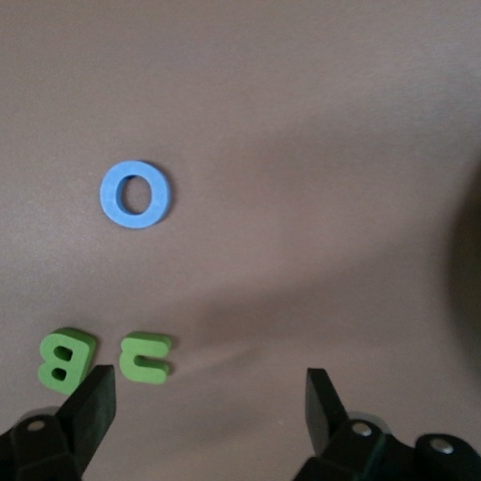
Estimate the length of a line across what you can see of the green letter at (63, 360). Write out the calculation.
Real span ≈ 3.3 cm
Opposite edges: (54, 389), (73, 329)
Apparent span = sqrt((73 - 54)^2 + (389 - 329)^2) = 63 px
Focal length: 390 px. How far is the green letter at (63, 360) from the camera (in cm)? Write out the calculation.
Distance = focal length * real span / apparent span = 390 * 3.3 / 63 = 20.4 cm
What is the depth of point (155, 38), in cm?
18.1
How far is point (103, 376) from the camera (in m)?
0.14
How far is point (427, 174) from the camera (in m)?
0.18
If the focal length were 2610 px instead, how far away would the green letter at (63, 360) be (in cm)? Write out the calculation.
Distance = focal length * real span / apparent span = 2610 * 3.3 / 63 = 136.7 cm
